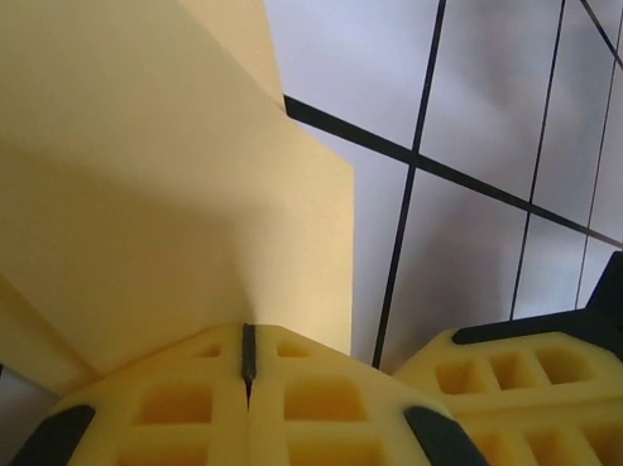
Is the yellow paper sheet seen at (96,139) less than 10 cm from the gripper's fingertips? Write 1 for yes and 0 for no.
1
